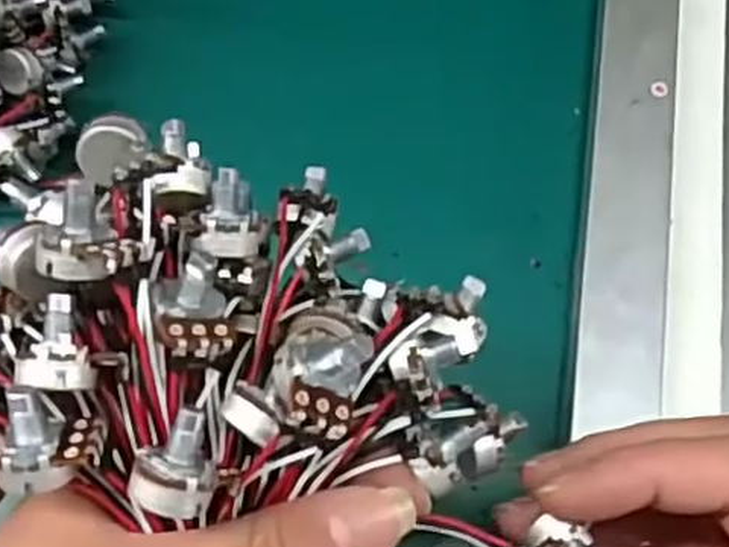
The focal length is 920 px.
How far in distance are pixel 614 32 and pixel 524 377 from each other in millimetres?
141

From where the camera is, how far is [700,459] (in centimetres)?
20.3

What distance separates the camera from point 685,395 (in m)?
0.32

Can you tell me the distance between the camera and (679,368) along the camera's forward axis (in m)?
0.33

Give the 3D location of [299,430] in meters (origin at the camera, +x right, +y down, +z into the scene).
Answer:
(-0.013, 0.031, 0.182)

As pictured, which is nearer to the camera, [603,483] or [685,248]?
[603,483]

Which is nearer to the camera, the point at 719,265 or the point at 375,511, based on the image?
the point at 375,511

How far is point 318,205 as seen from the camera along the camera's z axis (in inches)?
9.26

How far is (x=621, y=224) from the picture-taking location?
33.5 centimetres

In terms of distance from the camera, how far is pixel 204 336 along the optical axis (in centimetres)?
19.2

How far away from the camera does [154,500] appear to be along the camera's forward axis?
0.18m

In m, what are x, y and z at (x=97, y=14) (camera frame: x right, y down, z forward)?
(-0.110, -0.107, 0.380)

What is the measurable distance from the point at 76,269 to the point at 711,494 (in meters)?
0.14

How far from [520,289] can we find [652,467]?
15.1 cm

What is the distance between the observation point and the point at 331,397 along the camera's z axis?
0.19 meters

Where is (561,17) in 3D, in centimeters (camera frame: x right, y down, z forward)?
(8.3, -10.8, 39.2)

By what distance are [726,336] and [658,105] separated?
9.1 cm

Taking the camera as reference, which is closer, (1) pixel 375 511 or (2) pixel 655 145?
(1) pixel 375 511

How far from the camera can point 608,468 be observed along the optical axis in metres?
0.20

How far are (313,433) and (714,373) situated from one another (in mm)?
202
